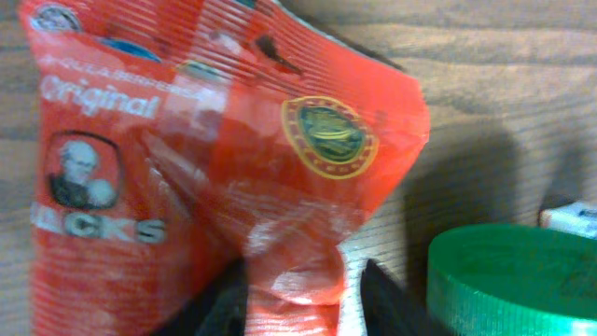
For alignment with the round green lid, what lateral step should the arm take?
Right: 0.062 metres.
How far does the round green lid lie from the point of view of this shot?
Approx. 0.086 metres.
